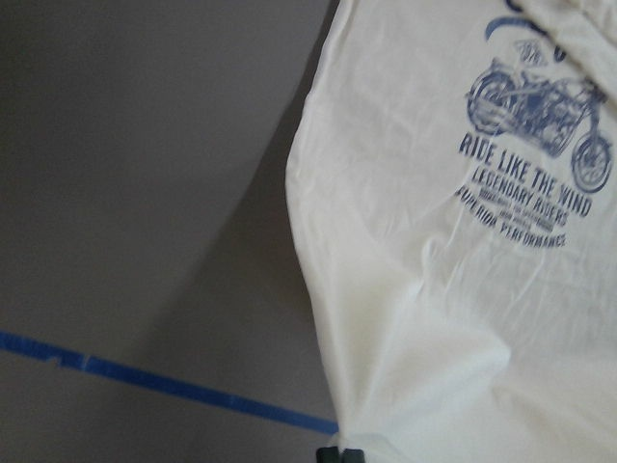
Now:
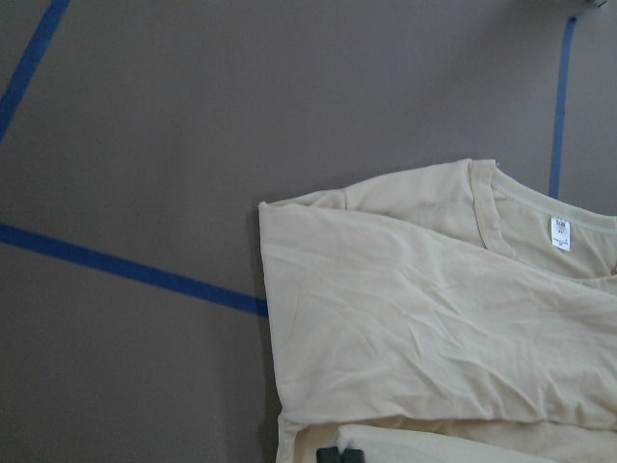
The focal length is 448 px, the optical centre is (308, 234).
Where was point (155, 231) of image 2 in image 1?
out of view
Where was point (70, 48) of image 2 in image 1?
out of view
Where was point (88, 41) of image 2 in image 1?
out of view
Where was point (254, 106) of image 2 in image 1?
out of view
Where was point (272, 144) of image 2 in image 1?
out of view
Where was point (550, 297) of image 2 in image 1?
out of view
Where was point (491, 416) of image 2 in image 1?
out of view
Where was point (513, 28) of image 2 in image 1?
out of view
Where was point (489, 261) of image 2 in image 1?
out of view
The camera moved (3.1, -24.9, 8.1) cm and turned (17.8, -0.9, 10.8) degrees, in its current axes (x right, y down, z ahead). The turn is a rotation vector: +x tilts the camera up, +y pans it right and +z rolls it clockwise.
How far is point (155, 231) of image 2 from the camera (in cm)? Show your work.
Match in image 1: out of view, so can't triangulate
Depth ≈ 28.1 cm
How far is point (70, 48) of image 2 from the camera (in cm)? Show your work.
Match in image 1: out of view, so can't triangulate
Depth ≈ 29.0 cm
